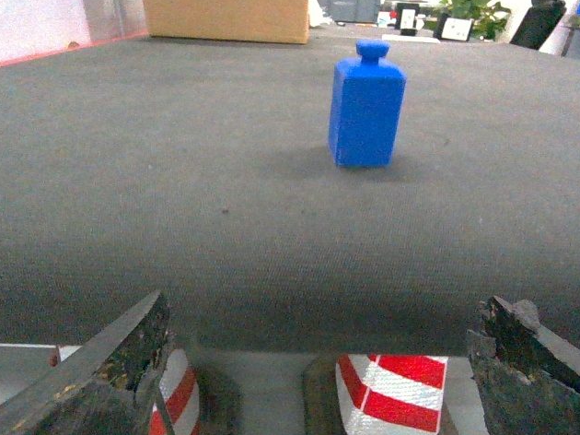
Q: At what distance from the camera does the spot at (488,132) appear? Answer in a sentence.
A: The depth of the spot at (488,132) is 402 millimetres.
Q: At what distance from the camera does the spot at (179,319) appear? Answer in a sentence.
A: The depth of the spot at (179,319) is 213 millimetres.
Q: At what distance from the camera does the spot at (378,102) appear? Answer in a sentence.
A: The depth of the spot at (378,102) is 277 millimetres.
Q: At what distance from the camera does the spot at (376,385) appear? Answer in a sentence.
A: The depth of the spot at (376,385) is 711 millimetres.
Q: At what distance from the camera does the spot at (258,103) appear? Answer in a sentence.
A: The depth of the spot at (258,103) is 474 millimetres.
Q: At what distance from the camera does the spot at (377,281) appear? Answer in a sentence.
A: The depth of the spot at (377,281) is 207 millimetres.
